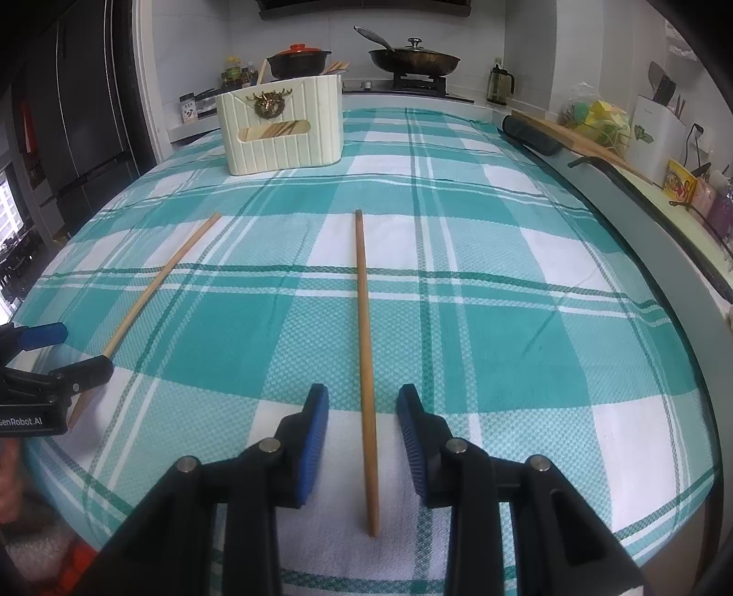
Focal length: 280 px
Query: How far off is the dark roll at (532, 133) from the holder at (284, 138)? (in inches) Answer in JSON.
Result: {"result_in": 17.8}
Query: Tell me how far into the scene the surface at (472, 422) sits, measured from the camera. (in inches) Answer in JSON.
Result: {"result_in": 4.5}
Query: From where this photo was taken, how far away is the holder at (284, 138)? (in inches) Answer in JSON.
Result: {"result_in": 11.4}
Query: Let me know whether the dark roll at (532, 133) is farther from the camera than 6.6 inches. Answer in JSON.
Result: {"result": true}
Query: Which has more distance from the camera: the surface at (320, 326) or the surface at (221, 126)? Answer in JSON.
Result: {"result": "surface at (221, 126)"}
